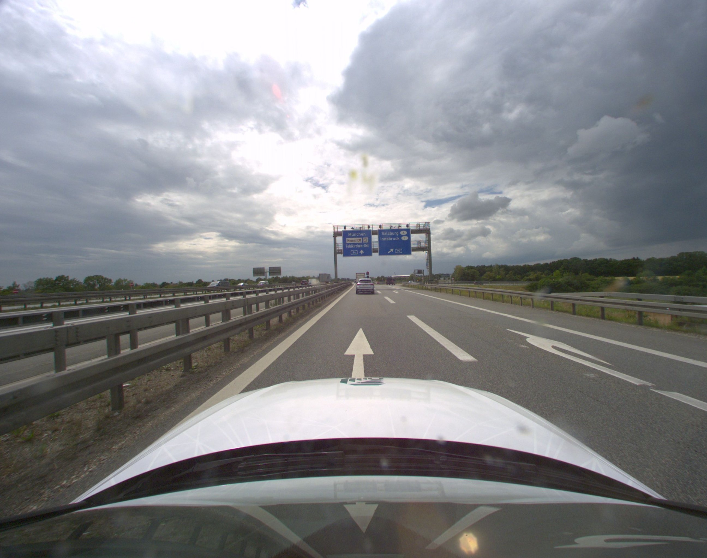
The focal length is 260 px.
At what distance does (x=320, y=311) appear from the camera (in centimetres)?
1289

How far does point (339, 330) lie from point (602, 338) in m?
6.51

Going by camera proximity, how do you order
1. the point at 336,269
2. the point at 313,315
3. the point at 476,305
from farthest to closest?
1. the point at 336,269
2. the point at 476,305
3. the point at 313,315

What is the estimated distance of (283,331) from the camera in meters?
7.86

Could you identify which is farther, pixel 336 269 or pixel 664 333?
pixel 336 269

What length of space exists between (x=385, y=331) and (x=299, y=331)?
2569 mm

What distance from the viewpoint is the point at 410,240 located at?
4229 centimetres

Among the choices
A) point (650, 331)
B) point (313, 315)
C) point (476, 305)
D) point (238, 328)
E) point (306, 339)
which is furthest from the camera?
point (476, 305)

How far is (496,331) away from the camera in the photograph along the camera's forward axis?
7318mm

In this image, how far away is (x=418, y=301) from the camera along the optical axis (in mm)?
17474

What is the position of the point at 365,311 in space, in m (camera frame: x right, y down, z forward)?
(0.32, 1.58, 12.38)

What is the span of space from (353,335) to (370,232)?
3650cm

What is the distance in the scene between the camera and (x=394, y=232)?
42380 millimetres

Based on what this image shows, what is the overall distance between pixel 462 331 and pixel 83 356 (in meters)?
9.03

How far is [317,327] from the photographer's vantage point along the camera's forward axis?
833cm

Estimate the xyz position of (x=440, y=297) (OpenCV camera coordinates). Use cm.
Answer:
(658, 157, 2118)

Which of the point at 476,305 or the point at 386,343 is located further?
the point at 476,305

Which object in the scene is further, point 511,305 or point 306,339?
point 511,305

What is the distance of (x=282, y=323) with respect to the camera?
9.21 meters

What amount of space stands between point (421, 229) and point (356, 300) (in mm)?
27415

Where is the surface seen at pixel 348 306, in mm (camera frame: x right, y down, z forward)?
(-538, 1612, 14907)

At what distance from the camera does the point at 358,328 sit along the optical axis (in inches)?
313

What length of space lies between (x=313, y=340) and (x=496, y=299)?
16.3 metres
